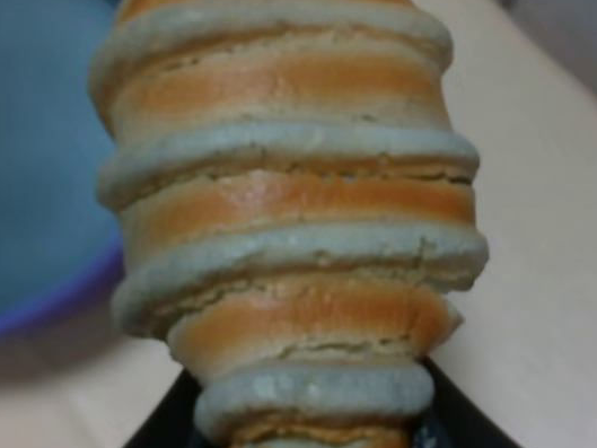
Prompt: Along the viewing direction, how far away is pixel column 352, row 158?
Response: Approximately 84 millimetres

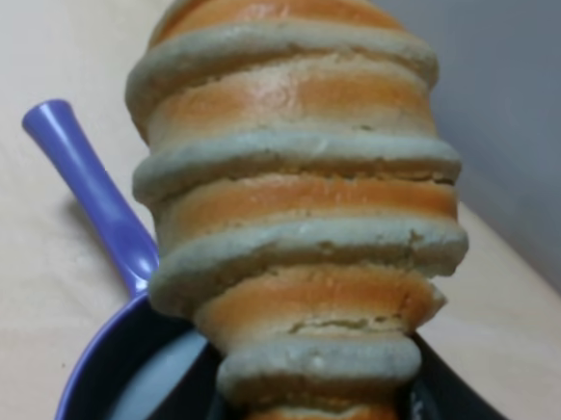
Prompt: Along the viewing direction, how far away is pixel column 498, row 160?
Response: Approximately 331 millimetres

